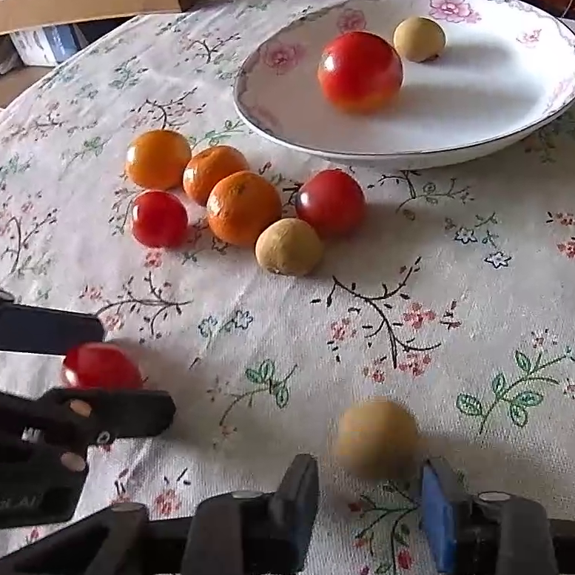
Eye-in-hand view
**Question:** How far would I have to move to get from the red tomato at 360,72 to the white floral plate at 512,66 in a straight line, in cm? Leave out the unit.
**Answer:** 9.2

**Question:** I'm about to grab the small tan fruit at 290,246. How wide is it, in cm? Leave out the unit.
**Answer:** 2.6

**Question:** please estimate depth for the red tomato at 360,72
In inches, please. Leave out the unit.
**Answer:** 9.7

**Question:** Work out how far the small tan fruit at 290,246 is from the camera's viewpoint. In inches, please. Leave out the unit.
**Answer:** 8.2

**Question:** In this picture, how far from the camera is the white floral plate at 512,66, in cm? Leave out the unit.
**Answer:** 27.3

